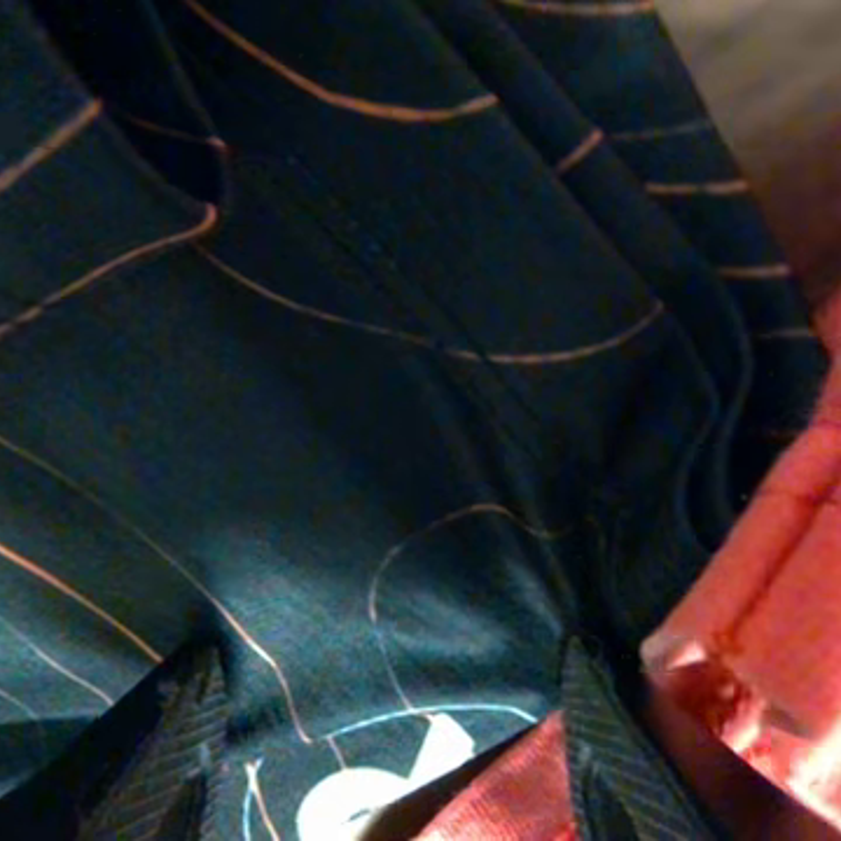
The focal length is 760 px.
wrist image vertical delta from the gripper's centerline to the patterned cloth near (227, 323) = up: 4.6 cm
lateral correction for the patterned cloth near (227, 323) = left: 1.7 cm
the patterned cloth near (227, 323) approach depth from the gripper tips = 0.7 cm
